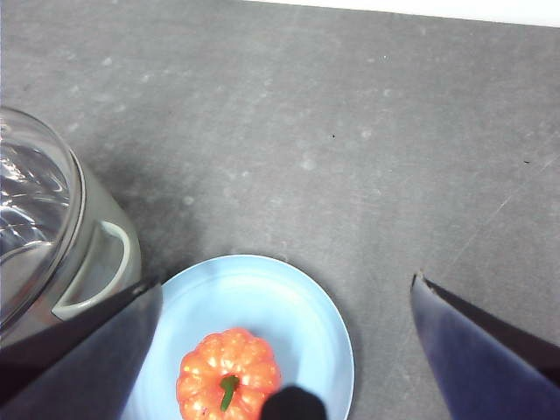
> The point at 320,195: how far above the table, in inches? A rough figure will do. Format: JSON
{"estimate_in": 0}
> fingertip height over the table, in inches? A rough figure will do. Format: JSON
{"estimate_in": 9}
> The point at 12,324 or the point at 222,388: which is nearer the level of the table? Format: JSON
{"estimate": "point at 222,388"}
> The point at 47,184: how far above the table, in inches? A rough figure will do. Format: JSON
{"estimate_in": 3}
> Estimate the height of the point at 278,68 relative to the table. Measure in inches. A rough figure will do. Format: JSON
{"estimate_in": 0}
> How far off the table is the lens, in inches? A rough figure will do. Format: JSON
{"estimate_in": 14}
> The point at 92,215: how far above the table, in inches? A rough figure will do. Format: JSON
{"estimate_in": 5}
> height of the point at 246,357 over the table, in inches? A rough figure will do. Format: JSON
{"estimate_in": 2}
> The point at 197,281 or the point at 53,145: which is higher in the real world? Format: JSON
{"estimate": "point at 53,145"}
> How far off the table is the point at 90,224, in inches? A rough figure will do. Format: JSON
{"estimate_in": 5}
